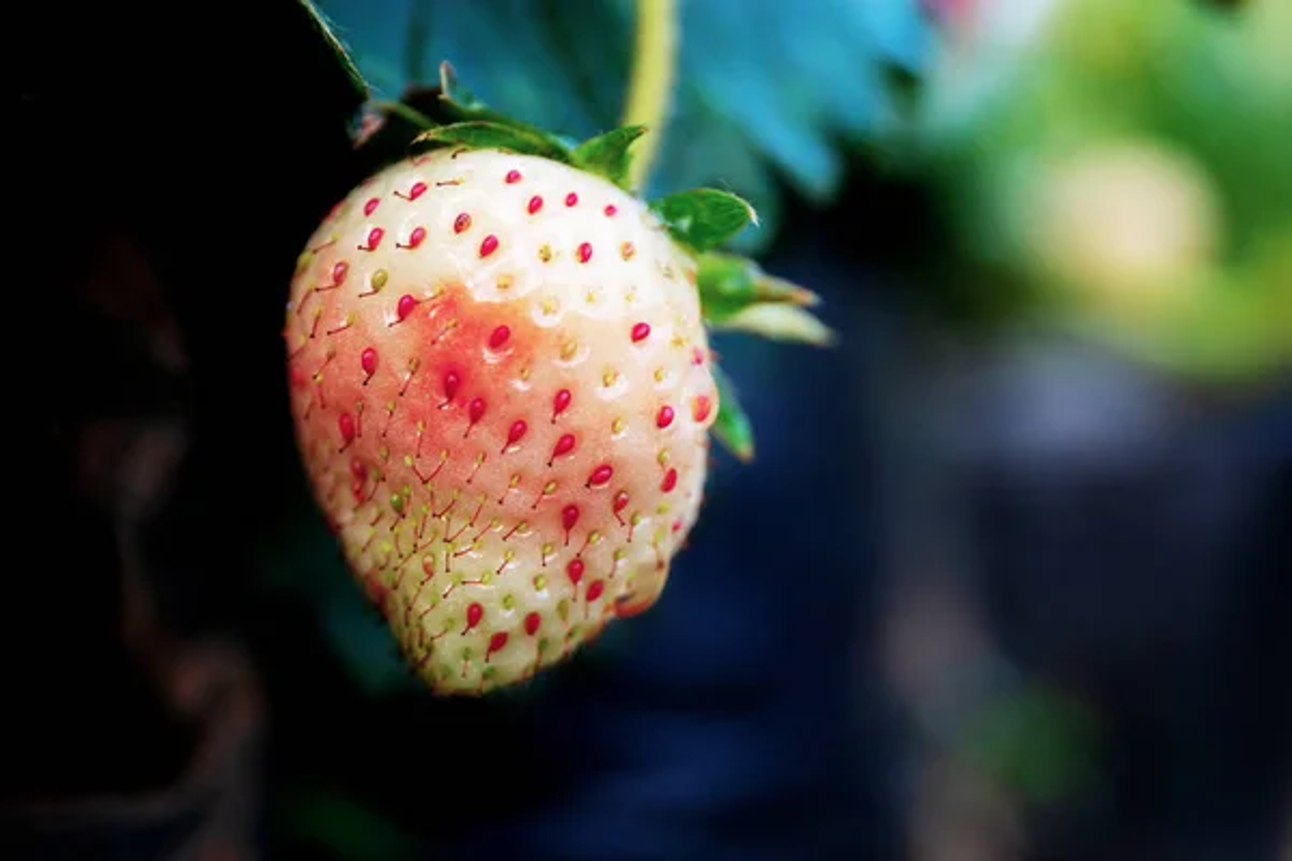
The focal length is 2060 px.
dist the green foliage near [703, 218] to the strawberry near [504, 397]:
2 centimeters.
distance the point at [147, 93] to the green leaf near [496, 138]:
3 centimeters.
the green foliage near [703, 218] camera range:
16 centimeters.
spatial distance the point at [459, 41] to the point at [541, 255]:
4 centimeters.
